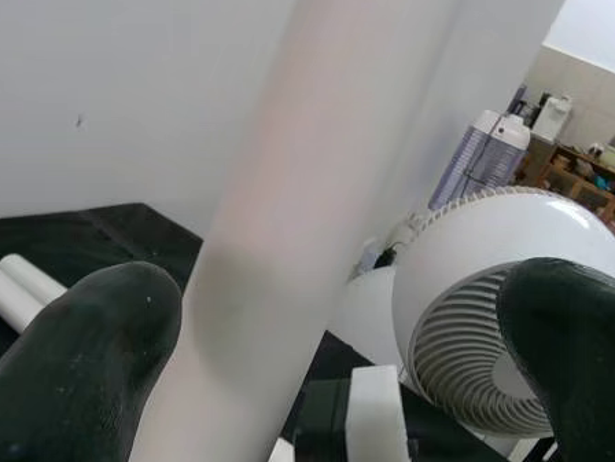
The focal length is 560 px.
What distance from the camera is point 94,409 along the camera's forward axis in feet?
0.211

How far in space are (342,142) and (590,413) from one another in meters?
0.069

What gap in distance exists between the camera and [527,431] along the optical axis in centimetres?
63.0

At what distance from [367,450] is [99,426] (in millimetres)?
73

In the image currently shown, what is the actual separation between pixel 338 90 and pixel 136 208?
25.66 inches

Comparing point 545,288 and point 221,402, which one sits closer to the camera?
point 545,288

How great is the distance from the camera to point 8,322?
41.6cm

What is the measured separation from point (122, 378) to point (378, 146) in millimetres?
74

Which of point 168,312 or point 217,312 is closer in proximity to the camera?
point 168,312

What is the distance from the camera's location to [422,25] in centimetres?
12.1

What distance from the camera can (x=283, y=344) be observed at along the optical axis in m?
0.123

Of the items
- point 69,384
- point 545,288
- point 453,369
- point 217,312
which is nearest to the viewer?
point 69,384

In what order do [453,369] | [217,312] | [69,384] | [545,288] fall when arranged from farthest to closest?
1. [453,369]
2. [217,312]
3. [545,288]
4. [69,384]

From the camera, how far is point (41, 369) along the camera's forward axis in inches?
2.45

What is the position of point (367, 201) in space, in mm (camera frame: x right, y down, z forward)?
(13, -7, 124)

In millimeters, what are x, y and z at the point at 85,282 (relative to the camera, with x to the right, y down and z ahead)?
(-34, 8, 84)

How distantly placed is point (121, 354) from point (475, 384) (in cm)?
57.9

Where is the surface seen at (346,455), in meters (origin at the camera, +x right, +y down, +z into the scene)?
(0.009, 0.050, 0.122)

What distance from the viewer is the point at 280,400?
129 mm

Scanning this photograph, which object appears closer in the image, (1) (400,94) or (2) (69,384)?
(2) (69,384)

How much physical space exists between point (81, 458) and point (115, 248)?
57.9cm

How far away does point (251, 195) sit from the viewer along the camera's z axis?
122 mm

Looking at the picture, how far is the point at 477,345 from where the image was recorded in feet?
1.859
